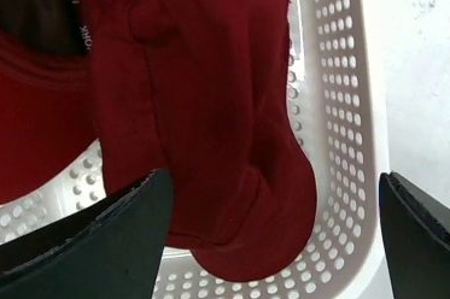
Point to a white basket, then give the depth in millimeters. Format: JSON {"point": [346, 71], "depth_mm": 290}
